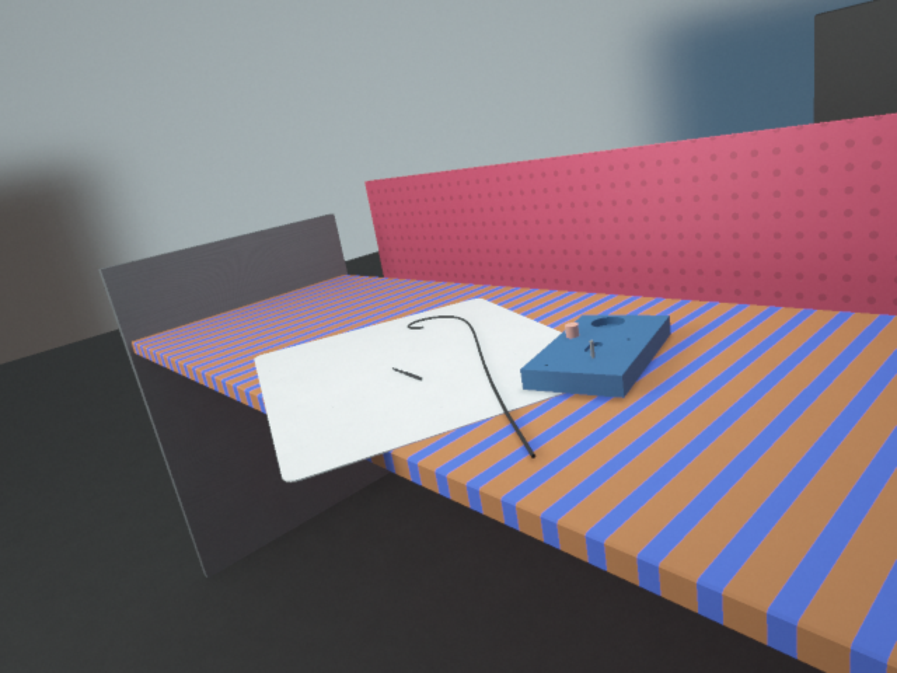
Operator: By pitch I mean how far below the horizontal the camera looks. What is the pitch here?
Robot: Around 17 degrees.
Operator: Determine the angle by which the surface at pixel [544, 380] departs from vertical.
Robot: Around 0 degrees.
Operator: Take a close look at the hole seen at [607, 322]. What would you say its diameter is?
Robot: Around 2 inches.
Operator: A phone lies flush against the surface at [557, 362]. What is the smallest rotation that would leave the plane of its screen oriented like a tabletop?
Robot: Around 0 degrees.
